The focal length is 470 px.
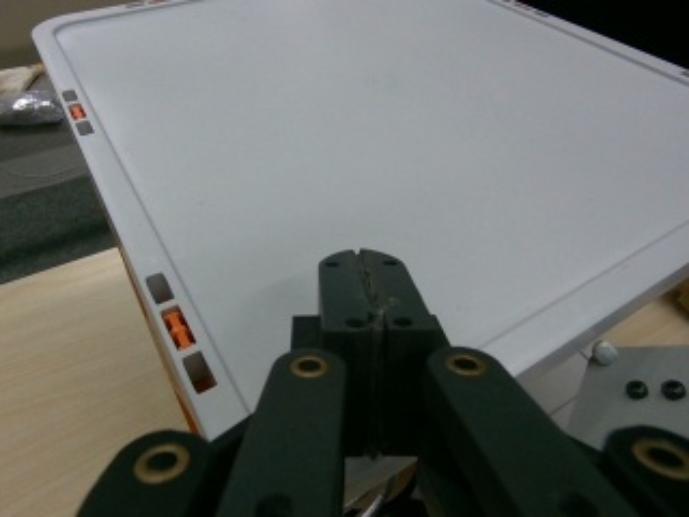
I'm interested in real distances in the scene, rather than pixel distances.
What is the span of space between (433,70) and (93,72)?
147mm

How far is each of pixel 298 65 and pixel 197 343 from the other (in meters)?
0.15

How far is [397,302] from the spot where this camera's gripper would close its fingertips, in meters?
0.03

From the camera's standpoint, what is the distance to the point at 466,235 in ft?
0.41

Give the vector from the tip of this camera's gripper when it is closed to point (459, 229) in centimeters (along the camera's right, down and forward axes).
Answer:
(2.7, -1.5, 1.4)

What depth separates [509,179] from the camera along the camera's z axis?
15.2 centimetres

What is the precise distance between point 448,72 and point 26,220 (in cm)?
138.0

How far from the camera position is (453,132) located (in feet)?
0.57

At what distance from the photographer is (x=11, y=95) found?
63.83 inches

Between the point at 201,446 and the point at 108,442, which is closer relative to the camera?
the point at 201,446

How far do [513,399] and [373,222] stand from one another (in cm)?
7.4

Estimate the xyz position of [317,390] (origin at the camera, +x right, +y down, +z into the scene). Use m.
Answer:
(-0.004, 0.018, 0.063)

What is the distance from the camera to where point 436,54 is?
0.718 ft

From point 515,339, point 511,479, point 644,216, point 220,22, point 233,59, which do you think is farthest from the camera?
point 220,22

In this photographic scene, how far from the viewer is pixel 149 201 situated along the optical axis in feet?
0.46

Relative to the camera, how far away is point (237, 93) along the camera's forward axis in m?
0.19

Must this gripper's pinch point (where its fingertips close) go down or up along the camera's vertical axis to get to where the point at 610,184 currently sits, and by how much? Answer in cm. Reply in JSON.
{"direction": "up", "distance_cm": 3.1}

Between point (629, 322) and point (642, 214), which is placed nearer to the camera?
point (642, 214)

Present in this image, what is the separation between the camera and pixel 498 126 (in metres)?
0.18

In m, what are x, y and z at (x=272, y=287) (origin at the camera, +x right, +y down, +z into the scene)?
(-0.016, 0.006, 0.103)

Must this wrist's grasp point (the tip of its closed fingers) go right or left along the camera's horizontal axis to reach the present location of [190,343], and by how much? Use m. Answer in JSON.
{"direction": "left", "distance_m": 0.039}

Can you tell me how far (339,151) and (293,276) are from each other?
70 millimetres

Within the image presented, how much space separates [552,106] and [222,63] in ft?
0.46

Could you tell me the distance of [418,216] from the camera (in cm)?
13.3

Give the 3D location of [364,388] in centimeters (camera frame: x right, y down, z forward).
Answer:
(0.3, 2.1, 7.7)

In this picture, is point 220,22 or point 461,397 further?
point 220,22

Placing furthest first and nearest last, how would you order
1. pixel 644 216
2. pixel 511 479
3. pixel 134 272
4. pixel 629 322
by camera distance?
pixel 629 322 → pixel 644 216 → pixel 134 272 → pixel 511 479
